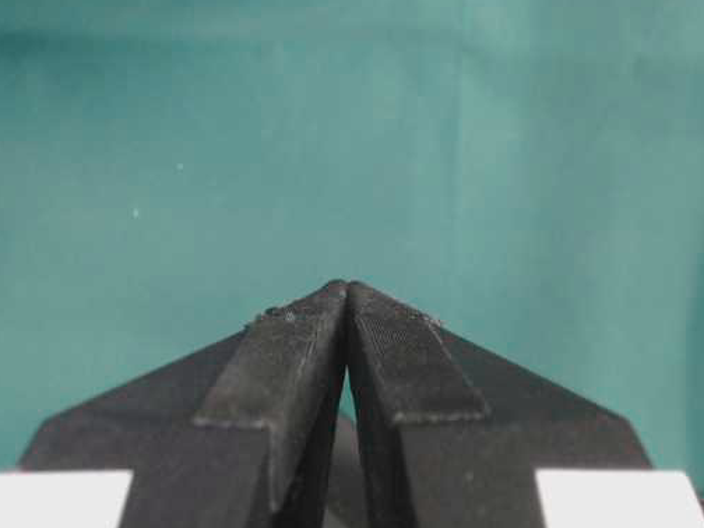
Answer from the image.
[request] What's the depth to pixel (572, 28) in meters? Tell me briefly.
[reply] The z-distance from the camera to pixel (572, 28) is 0.443 m.
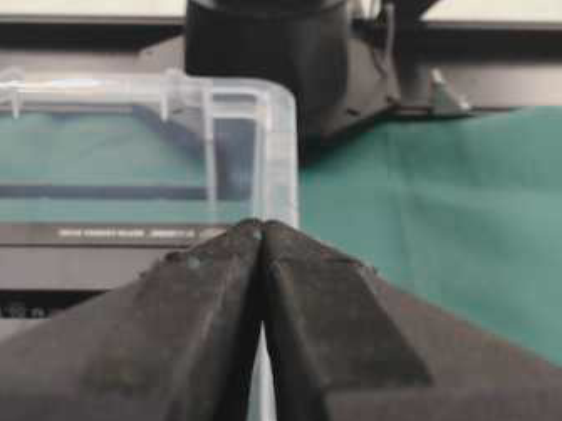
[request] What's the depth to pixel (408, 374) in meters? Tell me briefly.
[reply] The z-distance from the camera to pixel (408, 374) is 0.082 m.
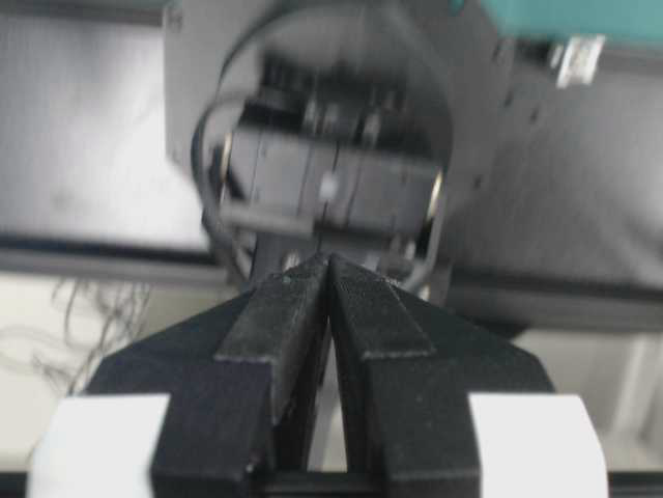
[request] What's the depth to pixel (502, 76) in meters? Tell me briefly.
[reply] The z-distance from the camera to pixel (502, 76) is 0.395 m.
